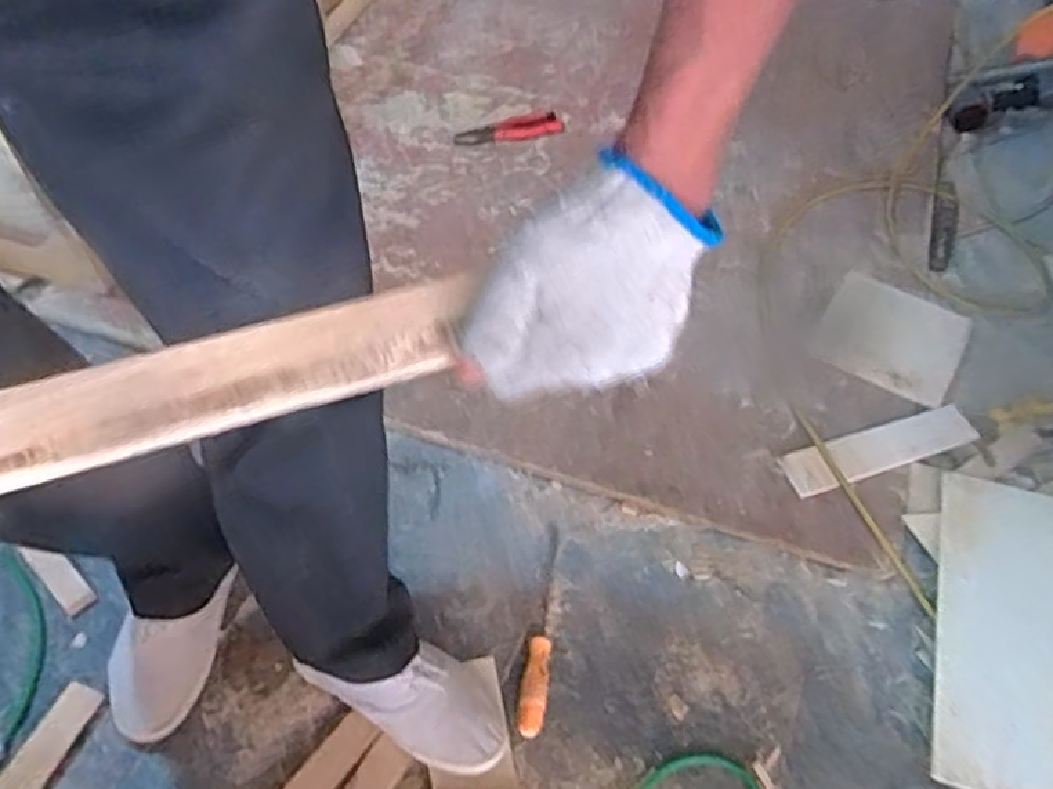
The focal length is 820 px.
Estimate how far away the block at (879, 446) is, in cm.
104.8
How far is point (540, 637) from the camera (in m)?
0.896
